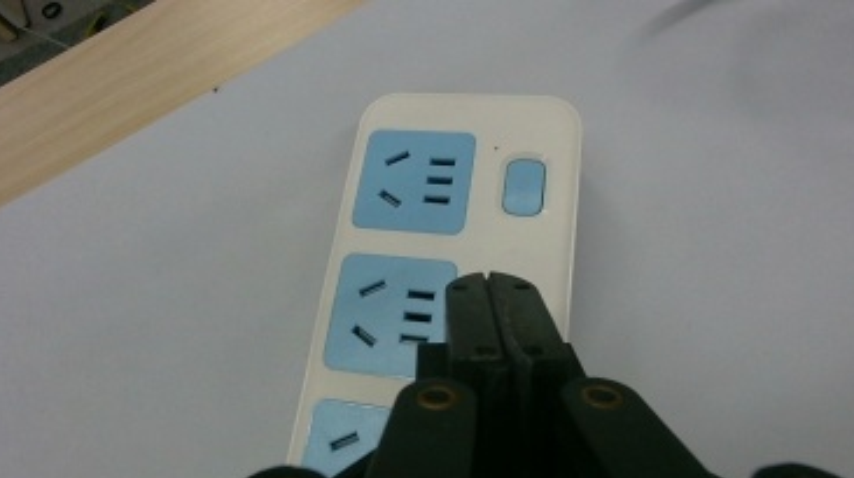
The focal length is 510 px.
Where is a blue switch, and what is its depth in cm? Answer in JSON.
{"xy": [523, 185], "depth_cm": 14.9}
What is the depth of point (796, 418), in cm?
14.6
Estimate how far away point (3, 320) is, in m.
0.198
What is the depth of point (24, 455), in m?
0.178
